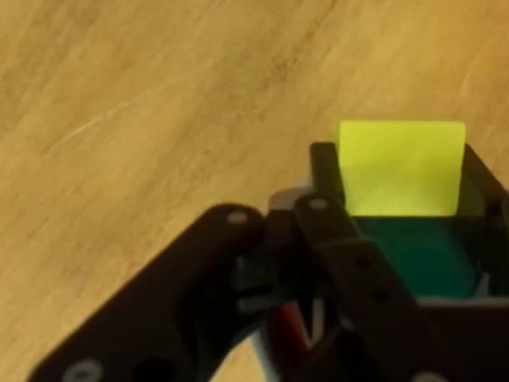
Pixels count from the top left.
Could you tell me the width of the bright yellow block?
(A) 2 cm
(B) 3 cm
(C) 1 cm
B
